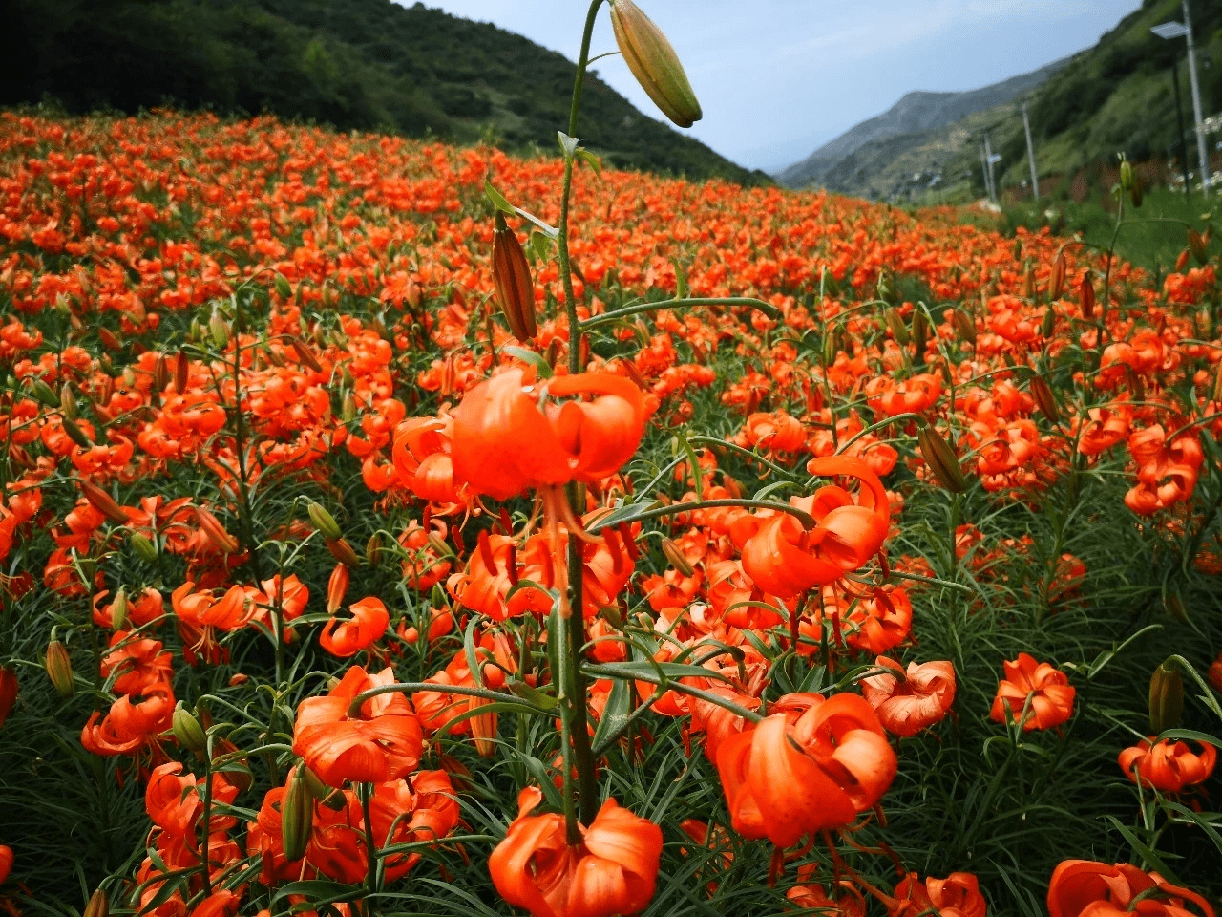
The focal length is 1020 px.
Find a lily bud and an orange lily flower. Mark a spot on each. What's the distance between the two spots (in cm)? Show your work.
Lily bud: at (514, 282), depth ≈ 37.0 cm
Orange lily flower: at (545, 436), depth ≈ 30.7 cm
Gap across the image ≈ 5.9 cm
Depth gap = 37.0 - 30.7 = 6.3 cm
Total distance = √(gap across the image² + depth gap²) = √(5.9² + 6.3²) = 8.6 cm
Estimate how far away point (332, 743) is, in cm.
34.1
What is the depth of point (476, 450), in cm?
30.8
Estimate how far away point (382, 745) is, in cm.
34.5
